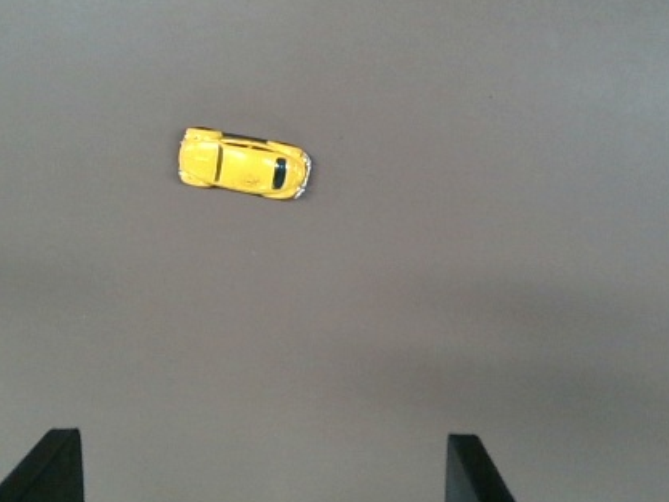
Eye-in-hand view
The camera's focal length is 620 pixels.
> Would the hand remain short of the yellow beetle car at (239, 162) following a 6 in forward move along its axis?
yes
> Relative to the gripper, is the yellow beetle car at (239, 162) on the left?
yes
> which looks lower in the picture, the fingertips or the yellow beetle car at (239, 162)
the fingertips
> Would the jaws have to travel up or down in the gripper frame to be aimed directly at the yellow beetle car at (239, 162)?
up
